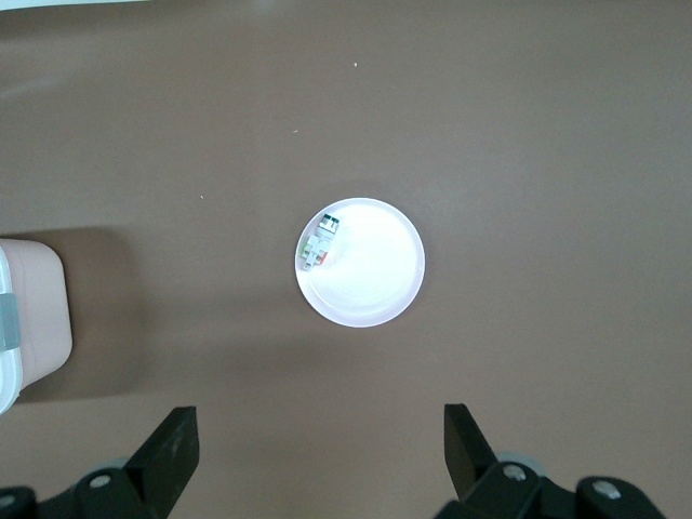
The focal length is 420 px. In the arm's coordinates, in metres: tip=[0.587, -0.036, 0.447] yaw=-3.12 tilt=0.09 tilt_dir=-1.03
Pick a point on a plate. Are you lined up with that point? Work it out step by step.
Plate: at (369, 280)
Where the gripper would land: (352, 290)
Gap right in the image ≈ 0.024 m
Gap up in the image ≈ 0.014 m
Image right, in the arm's axes = (cos(yaw), sin(yaw)) = (cos(-3.12), sin(-3.12)) = (-1.000, -0.022)
Image up, in the arm's axes = (-sin(yaw), cos(yaw)) = (0.022, -1.000)
Move = gap right · image right + gap up · image up = 0.024 · (-1.000, -0.022) + 0.014 · (0.022, -1.000) = (-0.024, -0.015) m
Goal = tip + move = (0.587, -0.036) + (-0.024, -0.015) = (0.563, -0.051) m
Length of the move = √((-0.024)² + (-0.015)²) = 0.028 m
Lined up (within 0.02 m)? 0.028 ≥ 0.02, so no
